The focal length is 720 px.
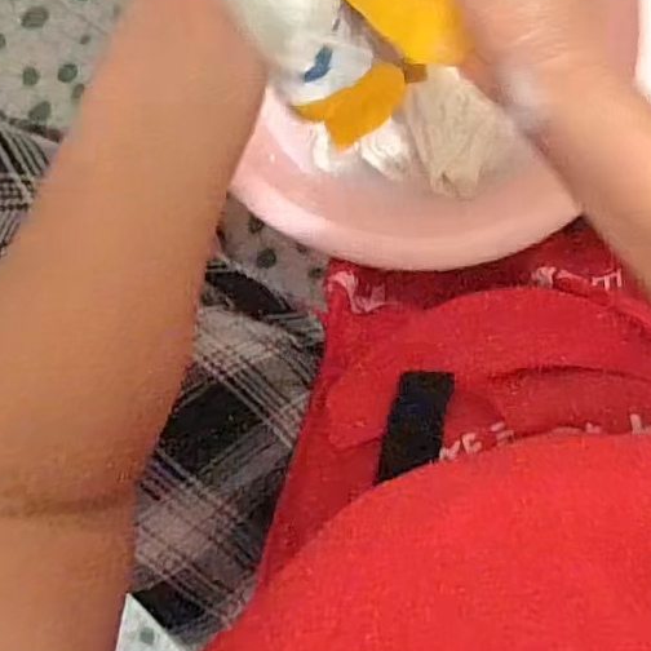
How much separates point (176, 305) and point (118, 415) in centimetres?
4.6

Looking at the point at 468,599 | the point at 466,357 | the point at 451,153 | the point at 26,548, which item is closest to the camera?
the point at 468,599

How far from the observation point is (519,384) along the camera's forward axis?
1.427ft

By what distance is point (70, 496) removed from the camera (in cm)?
30.9

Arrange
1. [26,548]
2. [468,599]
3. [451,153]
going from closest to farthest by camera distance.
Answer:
1. [468,599]
2. [26,548]
3. [451,153]

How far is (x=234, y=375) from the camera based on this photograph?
421 mm

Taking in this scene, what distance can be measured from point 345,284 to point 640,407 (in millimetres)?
213

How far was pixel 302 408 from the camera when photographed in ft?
1.46

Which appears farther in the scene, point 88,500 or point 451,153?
point 451,153

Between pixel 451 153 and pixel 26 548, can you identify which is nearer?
pixel 26 548

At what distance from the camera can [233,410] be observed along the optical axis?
0.42 m

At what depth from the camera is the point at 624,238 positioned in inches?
11.34

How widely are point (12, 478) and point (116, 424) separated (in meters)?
0.04

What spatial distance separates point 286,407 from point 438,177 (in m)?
0.28

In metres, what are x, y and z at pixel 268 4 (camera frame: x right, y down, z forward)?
(-0.021, -0.119, 0.257)

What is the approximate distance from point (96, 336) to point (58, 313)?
0.054 feet

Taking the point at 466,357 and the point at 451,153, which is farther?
the point at 451,153

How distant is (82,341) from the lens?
0.30 m

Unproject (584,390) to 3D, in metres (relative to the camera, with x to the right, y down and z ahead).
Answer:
(0.152, 0.037, 0.418)

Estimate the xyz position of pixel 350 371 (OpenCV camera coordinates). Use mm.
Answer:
(18, 24, 451)

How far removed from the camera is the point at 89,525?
31.3 centimetres

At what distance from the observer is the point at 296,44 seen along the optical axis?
0.903 ft

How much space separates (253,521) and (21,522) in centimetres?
16.0
